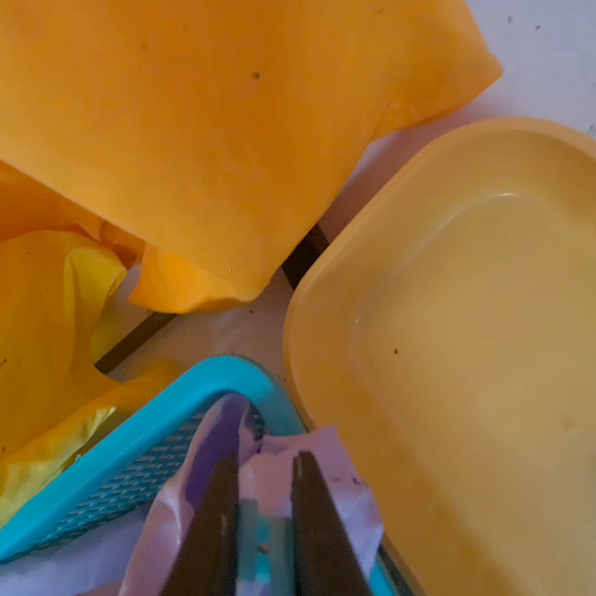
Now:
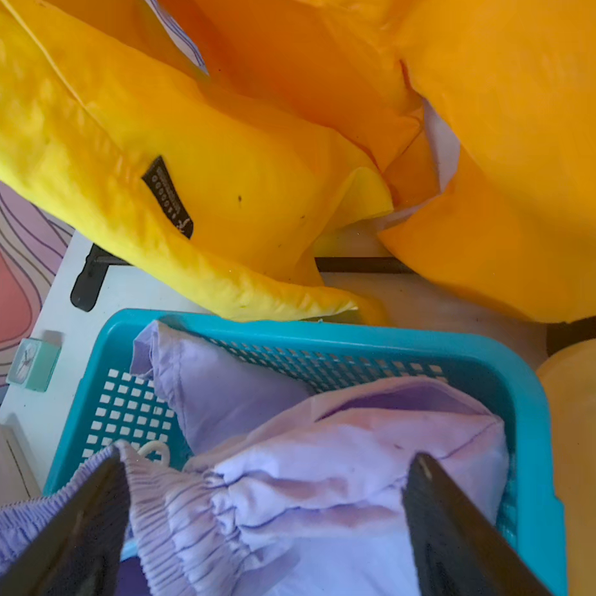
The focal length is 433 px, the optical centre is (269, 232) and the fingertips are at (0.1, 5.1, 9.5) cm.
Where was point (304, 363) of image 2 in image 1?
[112, 498]
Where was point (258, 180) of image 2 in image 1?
out of view
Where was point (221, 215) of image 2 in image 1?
out of view
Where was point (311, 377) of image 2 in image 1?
[136, 499]
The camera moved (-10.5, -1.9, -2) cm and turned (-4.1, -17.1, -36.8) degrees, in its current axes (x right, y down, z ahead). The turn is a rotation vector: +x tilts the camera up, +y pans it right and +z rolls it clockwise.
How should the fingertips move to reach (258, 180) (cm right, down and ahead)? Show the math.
Match in image 1: out of view, so can't triangulate
Estimated depth ≈ 24.1 cm
Right of the camera ≈ -0.6 cm
Down from the camera ≈ -2.7 cm
Offset = (right, down, depth) - fingertips = (-0.6, -2.7, 24.1) - (0.1, 5.1, 9.5) = (-0.7, -7.8, 14.6) cm
Between the fingers? no
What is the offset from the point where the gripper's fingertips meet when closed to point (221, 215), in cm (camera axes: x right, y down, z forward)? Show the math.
Match in image 1: out of view, so can't triangulate
Estimated depth ≈ 22.2 cm
Right of the camera = (x - centre x) × depth / focal length = (221 - 269) × 22.2 / 433 = -2.5 cm
Down from the camera = (y - centre y) × depth / focal length = (215 - 232) × 22.2 / 433 = -0.9 cm
Offset = (right, down, depth) - fingertips = (-2.5, -0.9, 22.2) - (0.1, 5.1, 9.5) = (-2.6, -6.0, 12.7) cm
Between the fingers? no
